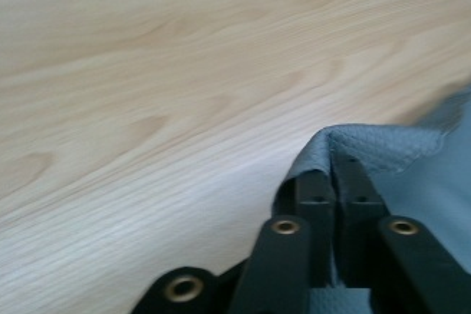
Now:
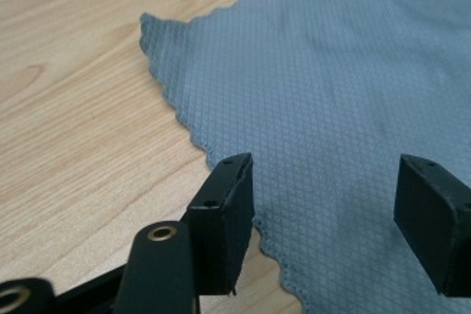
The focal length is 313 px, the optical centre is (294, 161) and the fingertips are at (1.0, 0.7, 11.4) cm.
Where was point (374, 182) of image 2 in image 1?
out of view
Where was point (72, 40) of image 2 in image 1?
[87, 127]
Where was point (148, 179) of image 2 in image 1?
out of view
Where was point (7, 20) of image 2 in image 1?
[5, 80]
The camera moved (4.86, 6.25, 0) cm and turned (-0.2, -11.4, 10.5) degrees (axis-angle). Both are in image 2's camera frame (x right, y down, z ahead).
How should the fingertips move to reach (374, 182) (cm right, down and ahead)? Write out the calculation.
In image 1: out of view, so can't triangulate
Depth ≈ 12.1 cm
Right of the camera = (x - centre x) * depth / focal length = (374 - 294) * 12.1 / 313 = 3.1 cm
Down from the camera = (y - centre y) * depth / focal length = (182 - 161) * 12.1 / 313 = 0.8 cm
From the fingertips = (right, down, depth) - fingertips = (3.1, 0.8, 12.1) - (1.0, 0.7, 11.4) = (2.1, 0.1, 0.7) cm
Between the fingers? maybe
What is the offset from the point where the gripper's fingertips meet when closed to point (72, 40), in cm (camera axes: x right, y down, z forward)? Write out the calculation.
In image 1: (87, 127)
Lens distortion: small
With the camera's turn undone = (87, 127) rotated by (0.2, 11.4, -10.5) degrees = (164, 158)
Shift in y = 158 - 40 = 118 px
Pixels from centre = 158 - 161 = -3 px
Depth = (focal length * move down - pixels from centre * move ahead) / shift = (313 * 6.25 - (-3) * 0) / 118 = (1956.25 - 0) / 118 = 1956.25 / 118 = 16.6 cm
Right of the camera ≈ -11.9 cm
Down from the camera ≈ -6.5 cm
From the fingertips = (right, down, depth) - fingertips = (-11.9, -6.5, 16.6) - (1.0, 0.7, 11.4) = (-12.9, -7.2, 5.2) cm
Between the fingers? no
